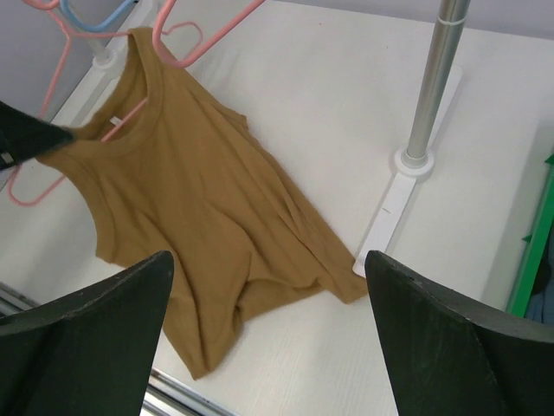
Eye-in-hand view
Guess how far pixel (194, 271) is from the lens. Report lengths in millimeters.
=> 481
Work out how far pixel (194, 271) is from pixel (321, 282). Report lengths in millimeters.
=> 180
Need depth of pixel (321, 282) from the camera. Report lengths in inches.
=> 17.3
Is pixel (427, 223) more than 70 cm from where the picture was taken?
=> No.
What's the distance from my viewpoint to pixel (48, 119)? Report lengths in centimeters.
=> 73.8
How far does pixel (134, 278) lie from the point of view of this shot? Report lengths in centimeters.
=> 10.8
